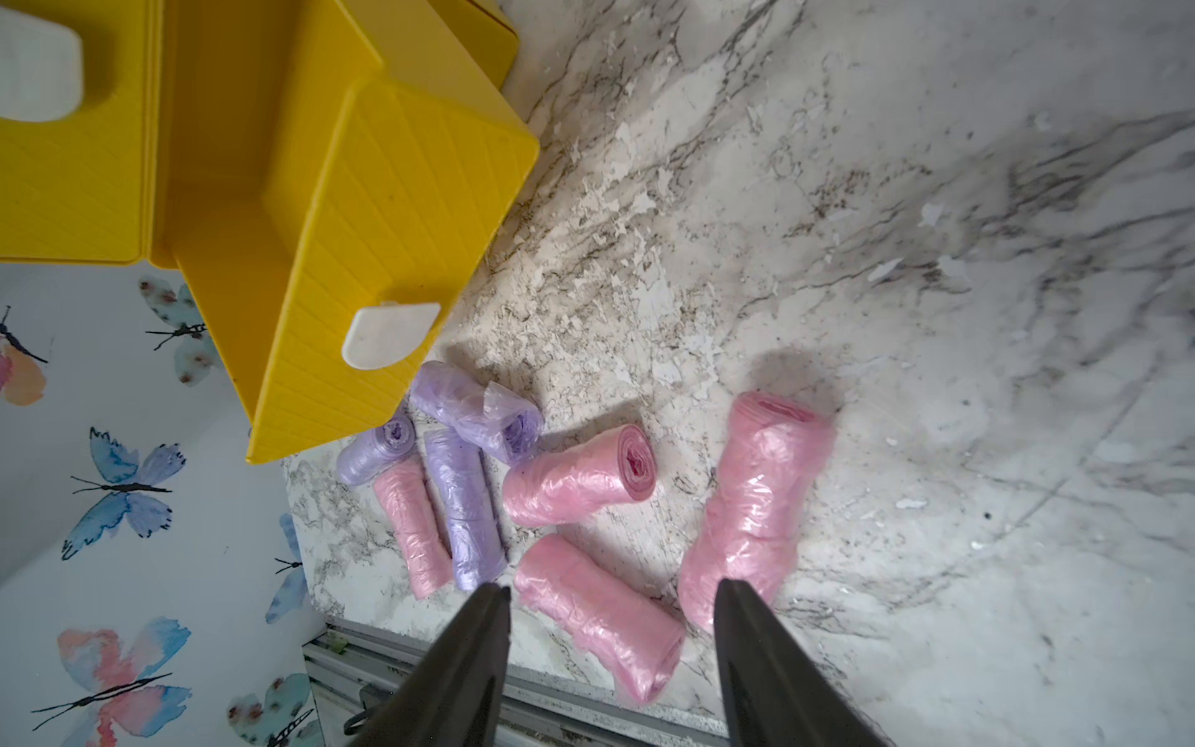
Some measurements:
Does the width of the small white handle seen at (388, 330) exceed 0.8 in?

yep

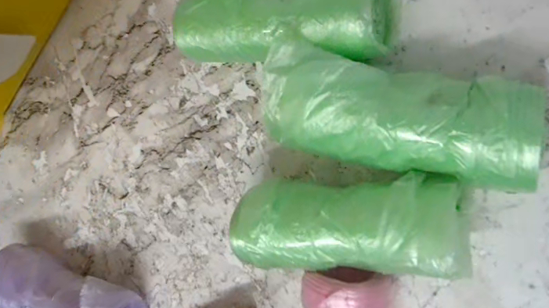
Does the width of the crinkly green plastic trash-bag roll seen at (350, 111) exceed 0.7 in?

yep

